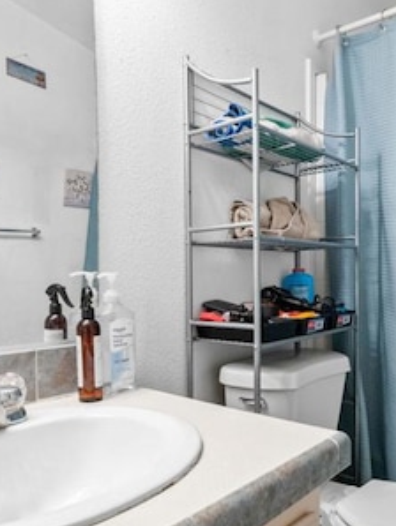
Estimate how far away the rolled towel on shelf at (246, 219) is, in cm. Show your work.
Endpoints: (229, 219), (271, 219)
Real size ≈ 10.3 cm
Size in pixels = 271 - 229 = 42 px
Focal length ≈ 460 px
Distance from the camera = focal length · real size / size in pixels = 460 · 10.3 / 42 = 112.8 cm
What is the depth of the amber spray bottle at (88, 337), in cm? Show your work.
Endpoints: (86, 272), (90, 403)
Real size ≈ 22.6 cm
Size in pixels = √((90 - 86)² + (403 - 272)²) = 131 px
Distance from the camera = focal length · real size / size in pixels = 460 · 22.6 / 131 = 79.4 cm
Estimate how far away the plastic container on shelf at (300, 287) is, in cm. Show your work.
Endpoints: (300, 267), (301, 300)
Real size ≈ 10.0 cm
Size in pixels = √((301 - 300)² + (300 - 267)²) = 33 px
Distance from the camera = focal length · real size / size in pixels = 460 · 10.0 / 33 = 139.4 cm
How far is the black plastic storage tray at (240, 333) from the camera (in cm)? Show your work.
Endpoints: (197, 336), (299, 330)
Real size ≈ 23.4 cm
Size in pixels = √((299 - 197)² + (336 - 330)²) = 102 px
Distance from the camera = focal length · real size / size in pixels = 460 · 23.4 / 102 = 105.5 cm
